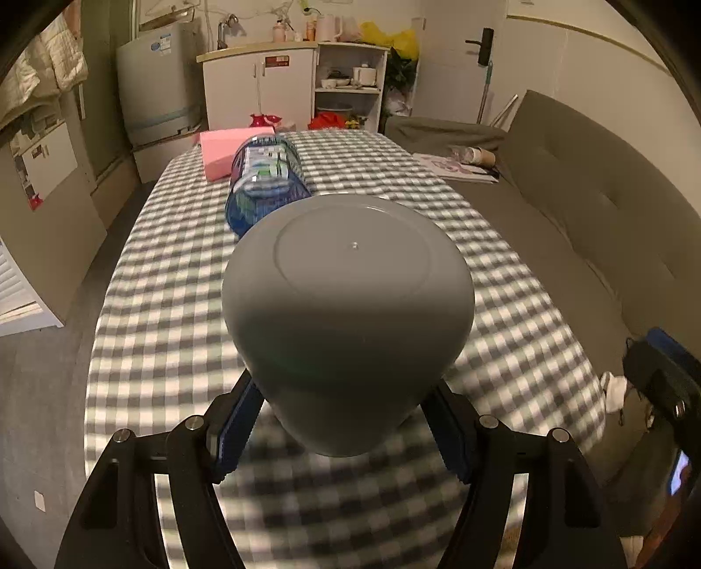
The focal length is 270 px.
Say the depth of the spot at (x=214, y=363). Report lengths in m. 0.15
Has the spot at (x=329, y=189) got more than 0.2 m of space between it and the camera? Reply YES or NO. YES.
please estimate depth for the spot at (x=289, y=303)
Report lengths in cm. 6
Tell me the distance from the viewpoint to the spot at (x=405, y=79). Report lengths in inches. 59
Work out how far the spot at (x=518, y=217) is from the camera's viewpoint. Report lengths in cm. 70
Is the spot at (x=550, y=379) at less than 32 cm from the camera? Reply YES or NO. YES.
